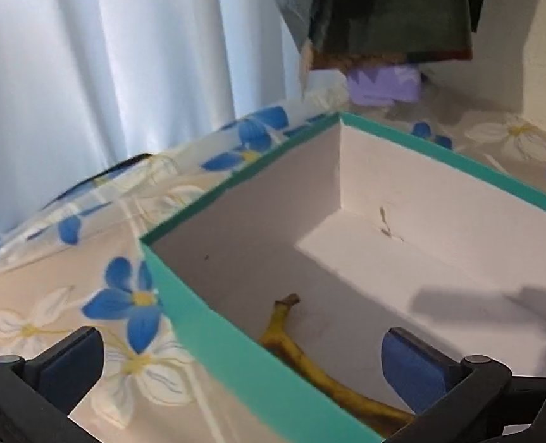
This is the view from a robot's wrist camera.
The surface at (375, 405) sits 0.282 metres from the camera.
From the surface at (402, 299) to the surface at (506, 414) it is 0.301 metres.
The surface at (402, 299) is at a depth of 0.375 metres.
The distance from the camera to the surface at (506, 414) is 0.081 metres.
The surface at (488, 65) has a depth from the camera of 0.553 metres.
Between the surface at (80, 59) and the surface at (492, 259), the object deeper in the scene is the surface at (80, 59).
